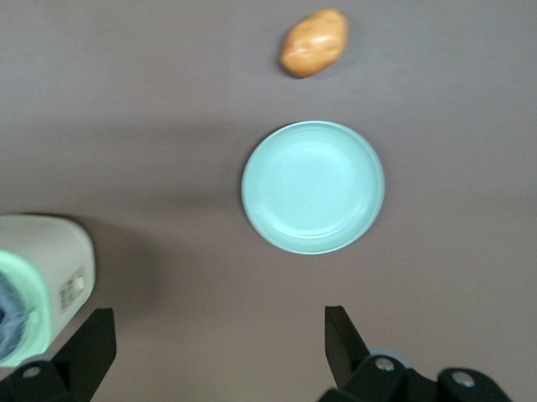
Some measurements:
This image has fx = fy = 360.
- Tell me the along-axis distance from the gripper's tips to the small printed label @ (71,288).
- roughly 0.325 metres
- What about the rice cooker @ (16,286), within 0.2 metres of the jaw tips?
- no
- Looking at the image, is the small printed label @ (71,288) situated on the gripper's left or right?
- left
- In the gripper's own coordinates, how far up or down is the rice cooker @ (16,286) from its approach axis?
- down: 0.104 metres
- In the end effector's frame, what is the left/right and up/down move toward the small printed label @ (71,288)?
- left: 0.237 metres and down: 0.140 metres
